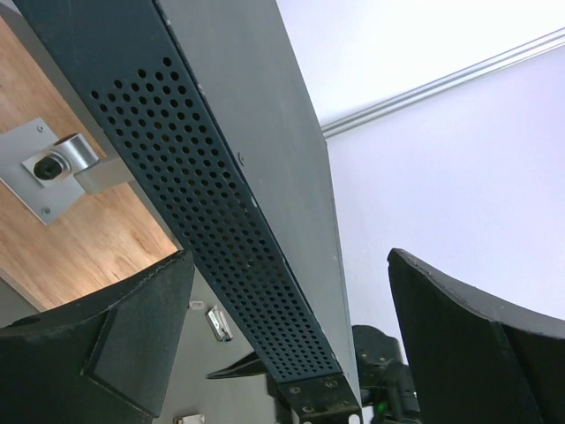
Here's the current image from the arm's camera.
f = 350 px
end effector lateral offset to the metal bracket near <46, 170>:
Left: 25.6 centimeters.
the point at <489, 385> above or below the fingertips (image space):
Below.
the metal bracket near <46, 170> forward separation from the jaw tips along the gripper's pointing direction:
18.1 centimeters.
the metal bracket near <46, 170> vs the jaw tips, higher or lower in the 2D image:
Higher.
